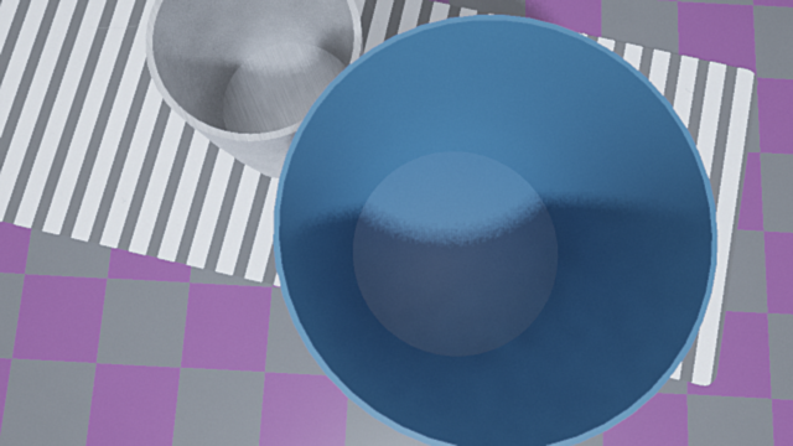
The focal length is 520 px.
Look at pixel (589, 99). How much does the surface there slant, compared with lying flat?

About 88 deg.

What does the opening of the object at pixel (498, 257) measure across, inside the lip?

About 15.8 cm.

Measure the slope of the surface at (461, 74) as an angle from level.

About 86 deg.

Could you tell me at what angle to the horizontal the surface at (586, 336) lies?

About 80 deg.

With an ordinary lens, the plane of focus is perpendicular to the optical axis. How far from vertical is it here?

About 82 deg.

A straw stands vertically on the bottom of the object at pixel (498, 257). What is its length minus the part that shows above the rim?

About 12.3 cm.

